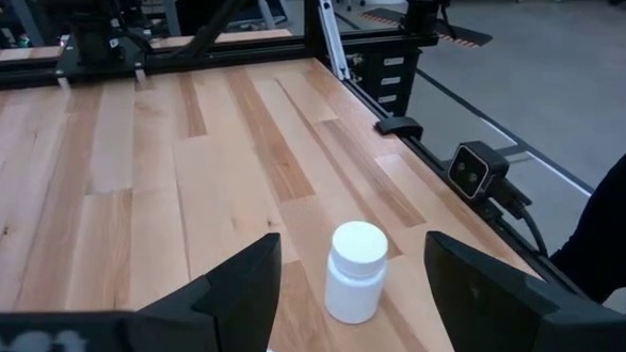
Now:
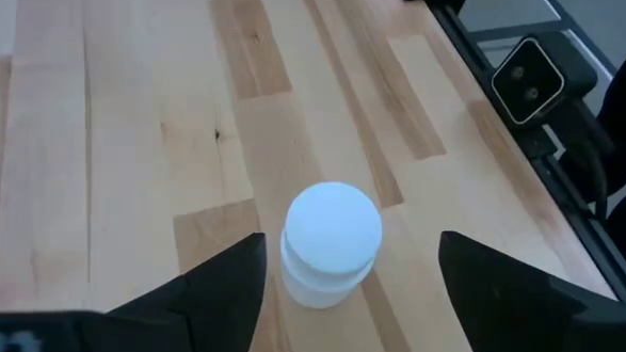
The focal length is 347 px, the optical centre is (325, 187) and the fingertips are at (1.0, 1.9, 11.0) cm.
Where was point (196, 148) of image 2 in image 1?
[256, 231]
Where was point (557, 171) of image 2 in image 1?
[507, 227]
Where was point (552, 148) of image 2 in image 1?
[499, 212]
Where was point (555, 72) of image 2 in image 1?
[479, 160]
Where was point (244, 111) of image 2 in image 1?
[285, 208]
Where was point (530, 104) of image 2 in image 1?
[474, 183]
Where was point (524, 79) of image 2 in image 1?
[466, 169]
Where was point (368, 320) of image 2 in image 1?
[392, 331]
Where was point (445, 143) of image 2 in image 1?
[424, 216]
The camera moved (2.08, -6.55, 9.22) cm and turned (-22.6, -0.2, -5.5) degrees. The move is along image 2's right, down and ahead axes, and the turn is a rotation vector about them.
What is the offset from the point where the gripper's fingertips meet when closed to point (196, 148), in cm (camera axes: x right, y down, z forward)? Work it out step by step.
In image 1: (256, 231)
Lens distortion: small
With the camera's turn undone = (256, 231) rotated by (22.6, 0.2, 5.5) degrees = (258, 85)
Parallax in y = 85 - 148 = -63 px
Pixels from centre = 85 - 187 = -102 px
Depth = (focal length × move down - pixels from centre × move ahead) / parallax = (347 × (-6.55) - (-102) × 9.22) / (-63) = (-2272.85 - (-940.44)) / (-63) = -1332.41 / (-63) = 21.1 cm
Right of the camera = (x - centre x) × depth / focal length = (196 - 325) × 21.1 / 347 = -7.8 cm
Down from the camera = (y - centre y) × depth / focal length = (148 - 187) × 21.1 / 347 = -2.4 cm
From the fingertips = (right, down, depth) - fingertips = (-7.8, -2.4, 21.1) - (1.0, 1.9, 11.0) = (-8.8, -4.3, 10.1) cm
Between the fingers? no
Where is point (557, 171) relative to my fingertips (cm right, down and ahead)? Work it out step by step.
In image 1: (507, 227)
Lens distortion: small
With the camera's turn undone = (507, 227) rotated by (22.6, 0.2, 5.5) degrees = (515, 106)
Parallax in y = 106 - 171 = -65 px
Pixels from centre = 106 - 187 = -81 px
Depth = (focal length × move down - pixels from centre × move ahead) / parallax = (347 × (-6.55) - (-81) × 9.22) / (-65) = (-2272.85 - (-746.82)) / (-65) = -1526.03 / (-65) = 23.5 cm
Right of the camera ≈ 15.9 cm
Down from the camera ≈ -1.1 cm
From the fingertips = (right, down, depth) - fingertips = (15.9, -1.1, 23.5) - (1.0, 1.9, 11.0) = (14.9, -3.0, 12.5) cm
Between the fingers? no
